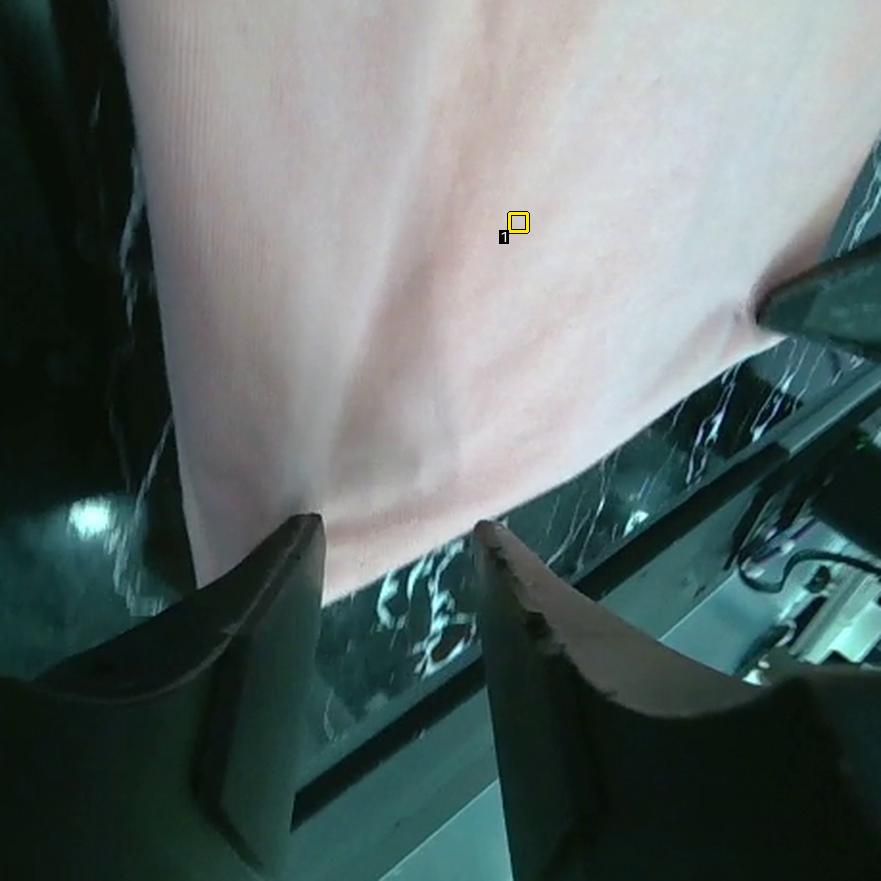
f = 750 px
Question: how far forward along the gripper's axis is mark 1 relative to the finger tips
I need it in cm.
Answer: 4.6 centimeters

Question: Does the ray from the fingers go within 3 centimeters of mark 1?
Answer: no

